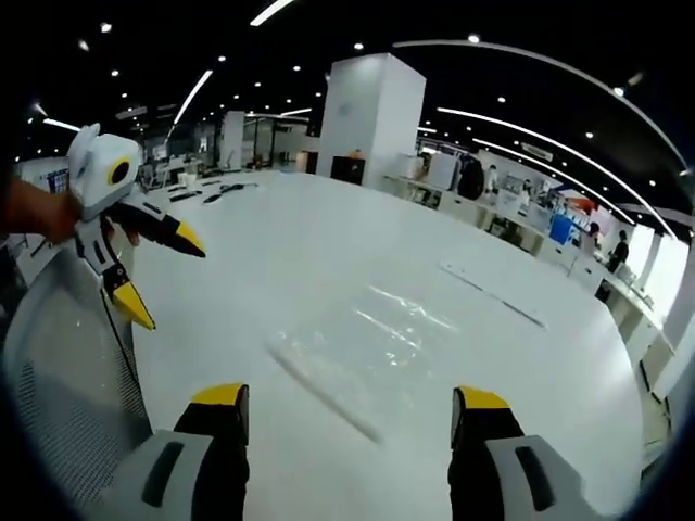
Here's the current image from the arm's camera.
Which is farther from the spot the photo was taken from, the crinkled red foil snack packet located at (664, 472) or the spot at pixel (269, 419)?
Not found.
how much behind the spot at pixel (498, 283) is the spot at pixel (220, 177)
Use inches.
32.3
Point to a thin strip.
(492, 293)
Point to any bag, then give the depth in inches.
(370, 347), 10.9 in
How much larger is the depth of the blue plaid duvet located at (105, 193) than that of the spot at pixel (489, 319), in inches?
Not in view.
